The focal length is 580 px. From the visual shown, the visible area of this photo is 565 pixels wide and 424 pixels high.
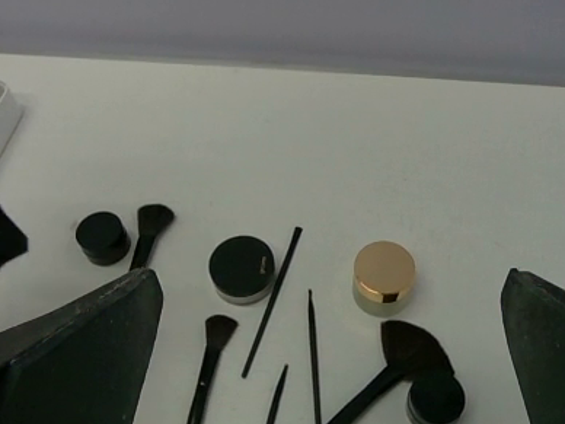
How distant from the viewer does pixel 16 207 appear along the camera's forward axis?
2.063 feet

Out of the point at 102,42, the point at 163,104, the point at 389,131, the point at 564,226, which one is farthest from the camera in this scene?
the point at 102,42

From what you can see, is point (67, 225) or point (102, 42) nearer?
point (67, 225)

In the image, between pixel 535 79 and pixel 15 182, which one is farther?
pixel 535 79

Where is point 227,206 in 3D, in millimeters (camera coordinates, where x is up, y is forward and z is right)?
(6, 613, -56)

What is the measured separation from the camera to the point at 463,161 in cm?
62.8

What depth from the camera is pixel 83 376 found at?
0.11 meters

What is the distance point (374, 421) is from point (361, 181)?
25.3 cm

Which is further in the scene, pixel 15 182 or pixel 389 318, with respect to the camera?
pixel 15 182

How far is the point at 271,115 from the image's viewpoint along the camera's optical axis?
68.4 centimetres

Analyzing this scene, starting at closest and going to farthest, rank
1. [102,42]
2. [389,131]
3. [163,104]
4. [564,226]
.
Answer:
[564,226], [389,131], [163,104], [102,42]

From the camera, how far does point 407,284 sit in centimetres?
49.9

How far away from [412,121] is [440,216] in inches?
5.32

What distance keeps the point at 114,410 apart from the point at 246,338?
1.346 feet

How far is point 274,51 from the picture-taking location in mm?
744

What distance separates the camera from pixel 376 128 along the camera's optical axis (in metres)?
0.66

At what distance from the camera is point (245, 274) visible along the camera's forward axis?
53.7 centimetres

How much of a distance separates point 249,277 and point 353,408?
148 millimetres

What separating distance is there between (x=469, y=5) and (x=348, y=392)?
0.45m

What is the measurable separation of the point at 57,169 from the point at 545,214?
0.53 metres

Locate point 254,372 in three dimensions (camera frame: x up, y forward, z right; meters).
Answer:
(-0.140, 0.509, -0.024)

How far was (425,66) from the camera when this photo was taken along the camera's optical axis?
2.388ft

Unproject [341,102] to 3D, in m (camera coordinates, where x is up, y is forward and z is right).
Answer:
(0.132, 0.690, 0.072)
